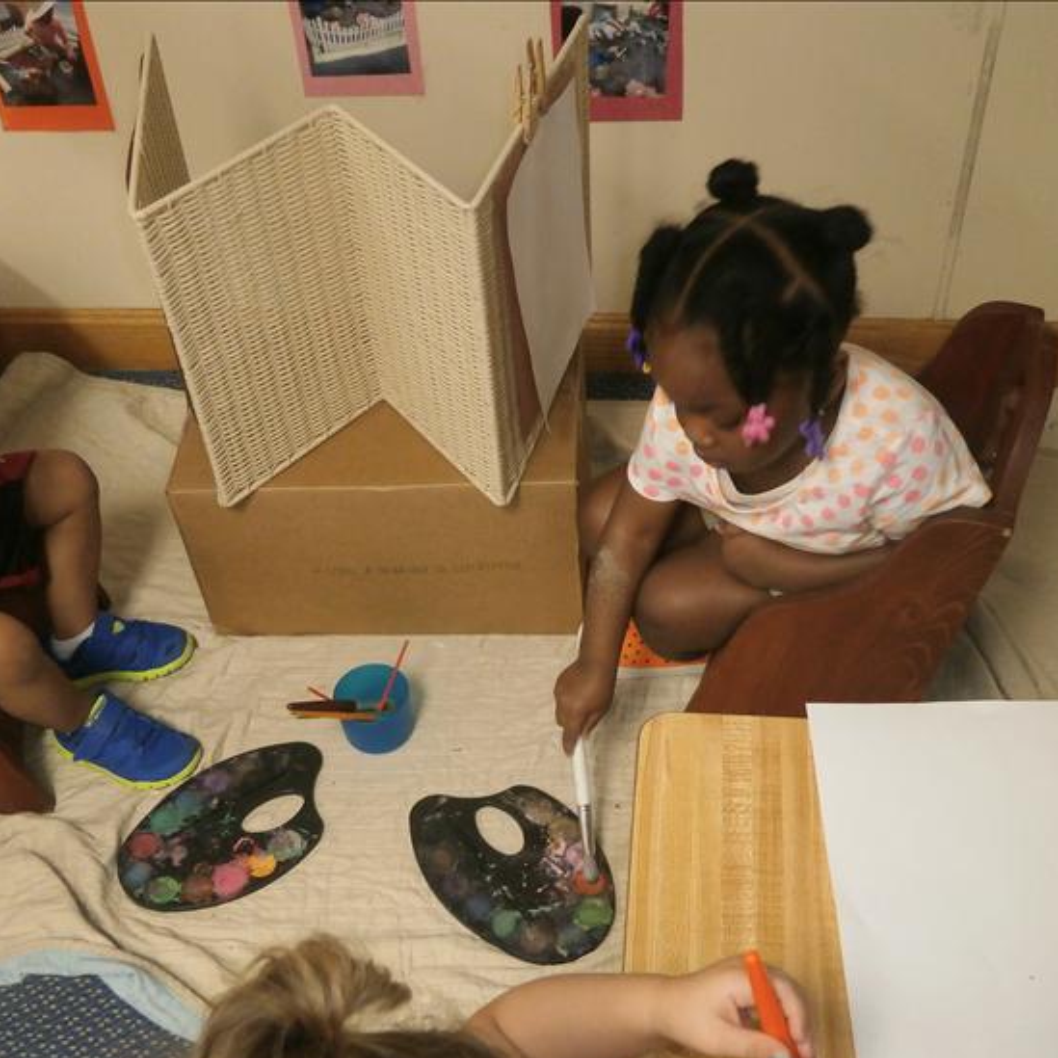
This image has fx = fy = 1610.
direct distance the paintbrush with white handle @ (584, 808)–the cardboard box @ (388, 534): 42 cm
the paintbrush with white handle @ (584, 808) or the blue sneaker @ (130, 746) nearer camera: the paintbrush with white handle
the oval paint palette @ (218, 835) distance from lens: 169 cm
sensor-to-cardboard box distance: 173 cm
pixel (288, 255) depth: 157 cm
